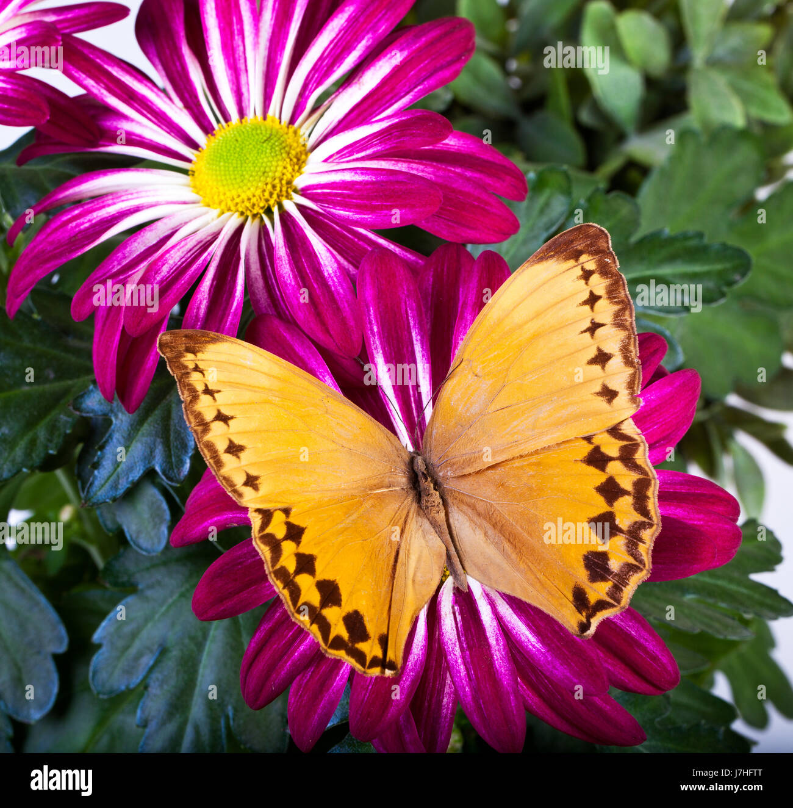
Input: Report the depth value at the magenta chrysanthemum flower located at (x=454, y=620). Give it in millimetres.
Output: That's 210 millimetres.
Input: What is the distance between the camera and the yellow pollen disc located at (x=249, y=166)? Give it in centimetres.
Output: Roughly 22.0 centimetres from the viewpoint.
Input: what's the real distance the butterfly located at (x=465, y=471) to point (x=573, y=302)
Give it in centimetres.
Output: Around 3.5 centimetres, point to point.
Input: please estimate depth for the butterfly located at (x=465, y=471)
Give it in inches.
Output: About 8.0 inches from the camera.
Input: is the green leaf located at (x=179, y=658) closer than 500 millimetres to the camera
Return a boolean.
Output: True
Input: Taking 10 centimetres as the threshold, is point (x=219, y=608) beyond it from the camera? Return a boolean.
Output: True
